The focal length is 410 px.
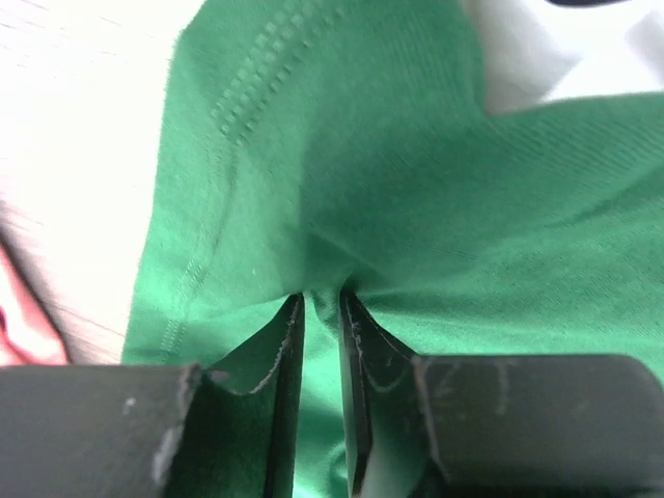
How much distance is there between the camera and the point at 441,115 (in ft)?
0.331

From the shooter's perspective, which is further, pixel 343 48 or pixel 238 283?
pixel 238 283

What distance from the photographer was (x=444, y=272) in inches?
5.09

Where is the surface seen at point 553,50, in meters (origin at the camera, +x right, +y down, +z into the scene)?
(0.047, -0.043, 0.085)

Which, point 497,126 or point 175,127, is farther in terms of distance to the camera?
point 175,127

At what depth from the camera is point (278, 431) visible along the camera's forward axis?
8.0 cm

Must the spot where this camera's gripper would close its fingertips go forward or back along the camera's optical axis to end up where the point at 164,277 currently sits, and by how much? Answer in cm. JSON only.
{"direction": "forward", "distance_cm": 2.3}

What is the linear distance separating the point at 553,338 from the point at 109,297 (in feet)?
0.636

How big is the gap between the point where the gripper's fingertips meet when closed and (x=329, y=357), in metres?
0.038

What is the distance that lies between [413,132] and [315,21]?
3.6 centimetres

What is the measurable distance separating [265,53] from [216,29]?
0.014 metres

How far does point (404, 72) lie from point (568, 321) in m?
0.095

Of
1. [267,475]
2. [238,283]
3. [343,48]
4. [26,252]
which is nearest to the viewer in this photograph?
[267,475]

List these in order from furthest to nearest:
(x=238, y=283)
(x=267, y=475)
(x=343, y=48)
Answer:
(x=238, y=283) → (x=343, y=48) → (x=267, y=475)

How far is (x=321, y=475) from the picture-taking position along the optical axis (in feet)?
0.821

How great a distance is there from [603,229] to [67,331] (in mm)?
264

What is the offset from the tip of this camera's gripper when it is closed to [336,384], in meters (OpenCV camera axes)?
(0.005, 0.043, 0.039)

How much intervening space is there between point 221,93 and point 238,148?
0.017 meters

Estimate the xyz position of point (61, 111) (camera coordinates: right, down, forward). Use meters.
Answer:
(-0.089, -0.046, 0.132)

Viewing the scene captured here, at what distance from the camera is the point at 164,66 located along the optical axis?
0.113 meters

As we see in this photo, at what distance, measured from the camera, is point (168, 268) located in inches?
6.64

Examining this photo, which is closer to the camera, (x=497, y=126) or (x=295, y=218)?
(x=497, y=126)

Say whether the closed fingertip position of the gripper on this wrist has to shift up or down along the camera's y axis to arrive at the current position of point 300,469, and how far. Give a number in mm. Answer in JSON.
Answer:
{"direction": "down", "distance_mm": 115}

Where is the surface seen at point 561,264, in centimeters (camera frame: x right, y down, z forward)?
(6.8, 0.4, 12.1)

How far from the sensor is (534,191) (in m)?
0.104

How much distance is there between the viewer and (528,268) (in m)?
0.124

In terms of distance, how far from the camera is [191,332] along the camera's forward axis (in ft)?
0.630
